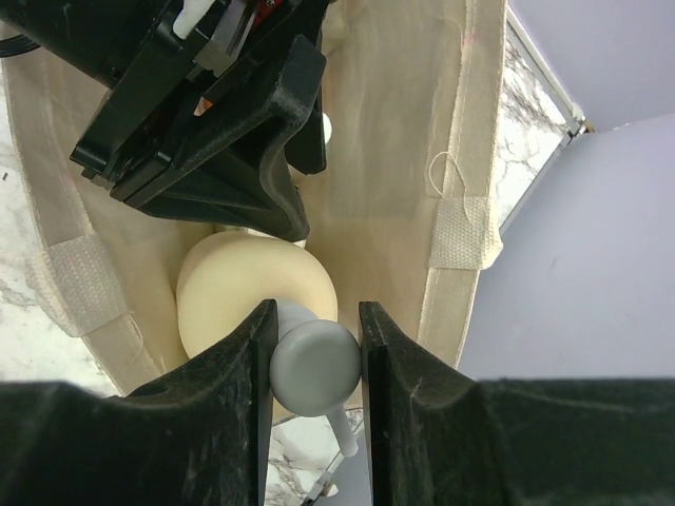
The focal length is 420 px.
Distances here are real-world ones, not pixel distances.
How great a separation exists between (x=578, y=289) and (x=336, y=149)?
13.22 inches

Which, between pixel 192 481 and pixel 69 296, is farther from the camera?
pixel 69 296

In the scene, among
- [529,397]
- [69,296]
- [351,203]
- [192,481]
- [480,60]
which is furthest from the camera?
[351,203]

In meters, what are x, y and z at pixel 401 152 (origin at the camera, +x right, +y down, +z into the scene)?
(0.041, -0.069, 0.278)

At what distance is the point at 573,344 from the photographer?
0.446 m

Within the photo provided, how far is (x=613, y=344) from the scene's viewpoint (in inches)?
16.33

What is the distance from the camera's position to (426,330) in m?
0.227

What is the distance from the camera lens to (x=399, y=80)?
0.942ft

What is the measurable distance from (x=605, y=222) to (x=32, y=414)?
0.613 m

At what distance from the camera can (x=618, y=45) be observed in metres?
0.535

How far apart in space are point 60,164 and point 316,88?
0.495 feet

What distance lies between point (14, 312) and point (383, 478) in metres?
0.432

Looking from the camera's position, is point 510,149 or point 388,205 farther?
point 510,149

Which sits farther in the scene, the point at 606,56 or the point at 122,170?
the point at 606,56

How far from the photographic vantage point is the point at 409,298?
243 millimetres

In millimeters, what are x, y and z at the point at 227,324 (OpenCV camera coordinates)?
(-47, 29, 175)

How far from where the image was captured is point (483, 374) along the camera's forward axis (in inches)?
19.82

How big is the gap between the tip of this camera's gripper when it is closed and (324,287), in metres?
0.051

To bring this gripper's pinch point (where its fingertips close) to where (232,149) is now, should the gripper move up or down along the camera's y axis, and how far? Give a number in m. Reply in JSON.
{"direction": "up", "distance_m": 0.054}

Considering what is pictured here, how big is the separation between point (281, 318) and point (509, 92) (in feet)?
1.872

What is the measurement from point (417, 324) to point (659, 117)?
0.580m

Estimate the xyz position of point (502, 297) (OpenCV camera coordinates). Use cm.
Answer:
(22.2, 5.8, 56.5)

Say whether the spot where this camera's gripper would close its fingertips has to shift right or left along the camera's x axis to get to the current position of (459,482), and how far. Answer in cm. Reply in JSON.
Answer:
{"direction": "right", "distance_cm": 2.1}

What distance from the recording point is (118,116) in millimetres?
118

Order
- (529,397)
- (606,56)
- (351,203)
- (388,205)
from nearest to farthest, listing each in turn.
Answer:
(529,397) < (388,205) < (351,203) < (606,56)

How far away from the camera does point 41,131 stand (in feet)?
0.594

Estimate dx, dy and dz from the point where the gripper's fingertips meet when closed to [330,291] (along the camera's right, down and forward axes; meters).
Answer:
(0.002, 0.000, 0.056)
